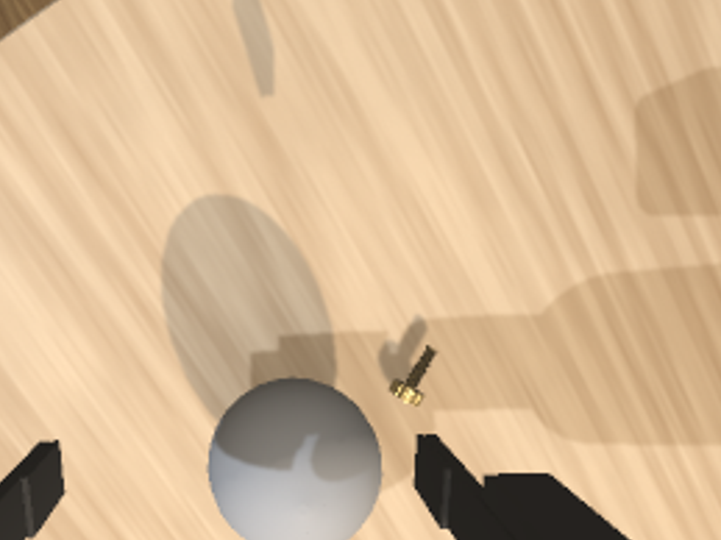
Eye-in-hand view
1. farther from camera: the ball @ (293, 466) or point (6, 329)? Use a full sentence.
Between the ball @ (293, 466) and point (6, 329), the greater distance from the camera belongs to point (6, 329).
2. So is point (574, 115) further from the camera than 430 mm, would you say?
No
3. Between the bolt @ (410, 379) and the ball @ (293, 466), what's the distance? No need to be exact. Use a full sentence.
A string stretched from the bolt @ (410, 379) to the ball @ (293, 466) would measure 80 mm.
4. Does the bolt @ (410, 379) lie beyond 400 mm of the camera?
No
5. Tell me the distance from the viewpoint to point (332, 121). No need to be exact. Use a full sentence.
The distance from the camera to point (332, 121) is 215 mm.
